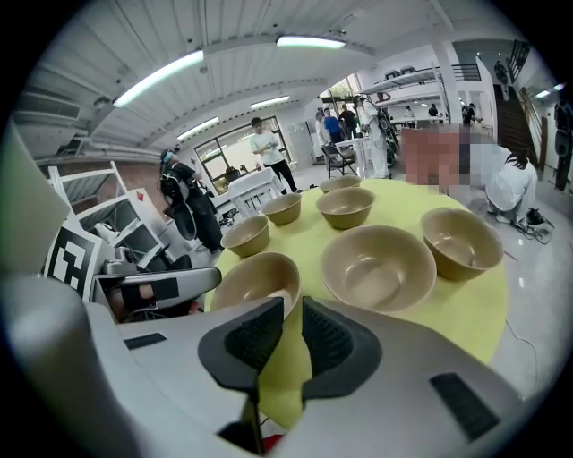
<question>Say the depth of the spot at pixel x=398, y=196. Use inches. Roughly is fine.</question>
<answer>11 in.</answer>
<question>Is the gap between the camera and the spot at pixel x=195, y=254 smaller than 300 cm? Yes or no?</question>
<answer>Yes.</answer>
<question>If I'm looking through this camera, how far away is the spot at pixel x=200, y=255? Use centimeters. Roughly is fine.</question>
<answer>221 cm.</answer>
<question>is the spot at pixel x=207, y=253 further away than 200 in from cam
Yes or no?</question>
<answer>No.</answer>
